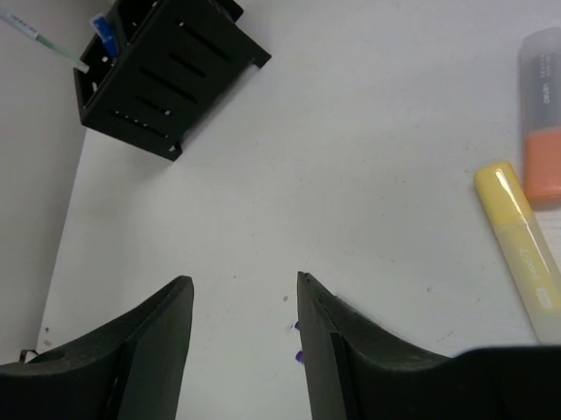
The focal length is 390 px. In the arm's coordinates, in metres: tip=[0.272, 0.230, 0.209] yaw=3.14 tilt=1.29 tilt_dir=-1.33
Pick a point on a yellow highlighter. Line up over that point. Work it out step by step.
Yellow highlighter: at (535, 273)
Spot straight below the gripper: (414, 318)
Offset right in the picture ≈ 0.080 m
Offset up in the picture ≈ 0.019 m
Picture right, in the arm's axes = (cos(yaw), sin(yaw)) = (cos(3.14), sin(3.14)) = (-1.000, 0.002)
Picture up, in the arm's axes = (-sin(yaw), cos(yaw)) = (-0.002, -1.000)
Move = offset right × picture right + offset up × picture up = 0.080 × (-1.000, 0.002) + 0.019 × (-0.002, -1.000) = (-0.080, -0.019) m
New position = tip + move = (0.272, 0.230) + (-0.080, -0.019) = (0.192, 0.211) m
Length of the move = √((-0.080)² + (-0.019)²) = 0.082 m
Lined up already (within 0.02 m)? 0.082 ≥ 0.02, so no
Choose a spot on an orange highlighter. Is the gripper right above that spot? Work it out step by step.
Orange highlighter: at (544, 62)
Spot straight below the gripper: (414, 318)
Offset right in the picture ≈ 0.113 m
Offset up in the picture ≈ 0.154 m
Picture right, in the arm's axes = (cos(yaw), sin(yaw)) = (cos(3.14), sin(3.14)) = (-1.000, 0.002)
Picture up, in the arm's axes = (-sin(yaw), cos(yaw)) = (-0.002, -1.000)
Move = offset right × picture right + offset up × picture up = 0.113 × (-1.000, 0.002) + 0.154 × (-0.002, -1.000) = (-0.113, -0.154) m
New position = tip + move = (0.272, 0.230) + (-0.113, -0.154) = (0.159, 0.076) m
Length of the move = √((-0.113)² + (-0.154)²) = 0.191 m
Lined up (within 0.02 m)? 0.191 ≥ 0.02, so no
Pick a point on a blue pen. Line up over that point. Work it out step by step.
Blue pen: at (99, 21)
Spot straight below the gripper: (414, 318)
Offset right in the picture ≈ -0.235 m
Offset up in the picture ≈ 0.323 m
Picture right, in the arm's axes = (cos(yaw), sin(yaw)) = (cos(3.14), sin(3.14)) = (-1.000, 0.002)
Picture up, in the arm's axes = (-sin(yaw), cos(yaw)) = (-0.002, -1.000)
Move = offset right × picture right + offset up × picture up = -0.235 × (-1.000, 0.002) + 0.323 × (-0.002, -1.000) = (0.234, -0.323) m
New position = tip + move = (0.272, 0.230) + (0.234, -0.323) = (0.506, -0.093) m
Length of the move = √(0.234² + (-0.323)²) = 0.399 m
Lined up already (within 0.02 m)? 0.399 ≥ 0.02, so no
